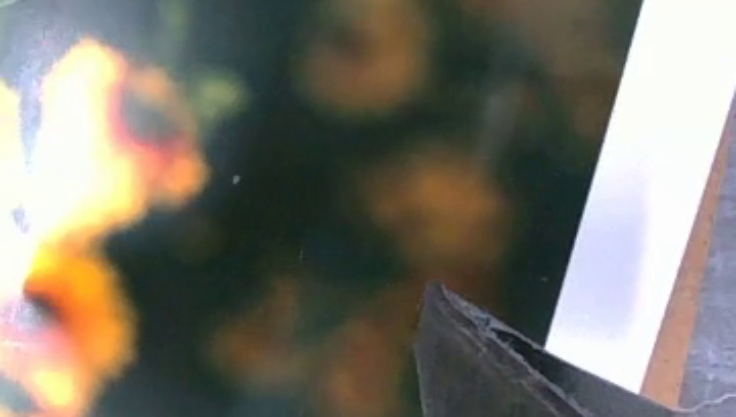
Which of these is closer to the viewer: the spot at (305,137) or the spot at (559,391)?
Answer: The spot at (559,391).
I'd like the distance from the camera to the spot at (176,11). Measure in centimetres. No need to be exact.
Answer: About 15 centimetres.
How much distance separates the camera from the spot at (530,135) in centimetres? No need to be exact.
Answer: About 15 centimetres.
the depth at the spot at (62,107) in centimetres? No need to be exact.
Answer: About 15 centimetres.
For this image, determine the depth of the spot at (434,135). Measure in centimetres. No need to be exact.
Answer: About 15 centimetres.
